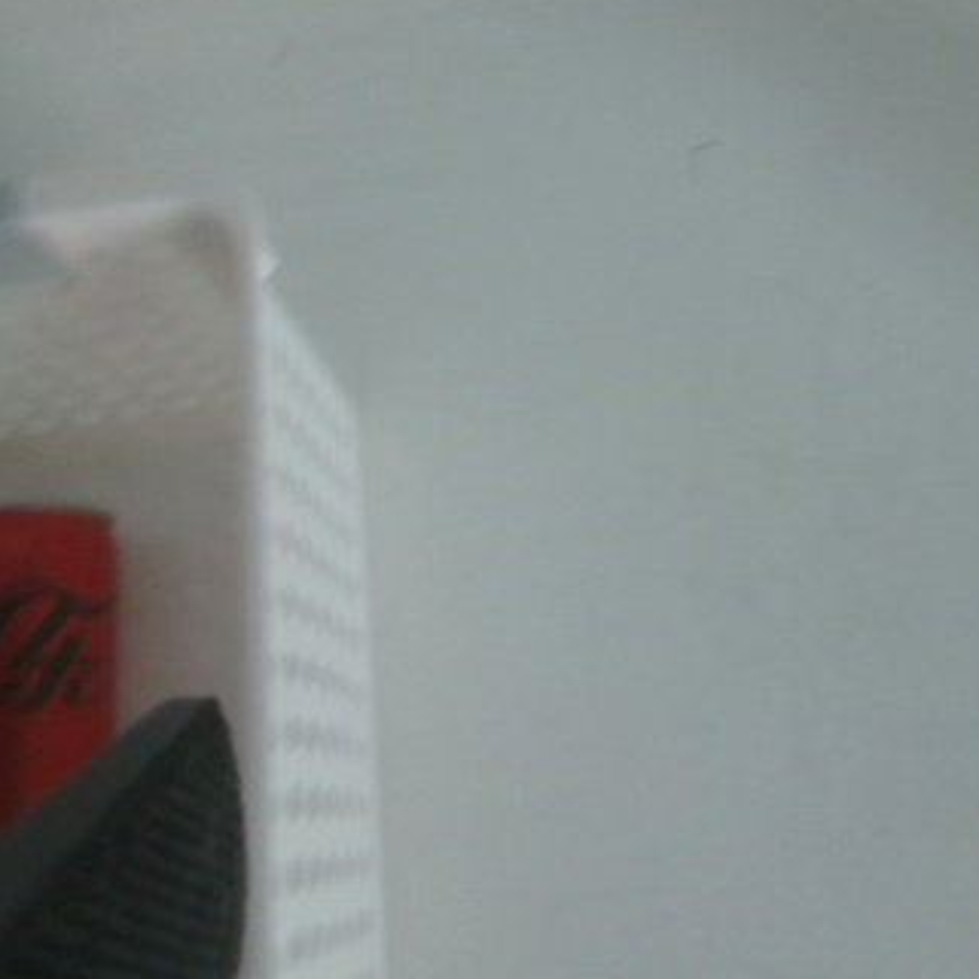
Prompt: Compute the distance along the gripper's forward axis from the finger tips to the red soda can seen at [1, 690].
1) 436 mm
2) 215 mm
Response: 2)

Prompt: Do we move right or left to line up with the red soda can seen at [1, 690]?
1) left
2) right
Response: 1)

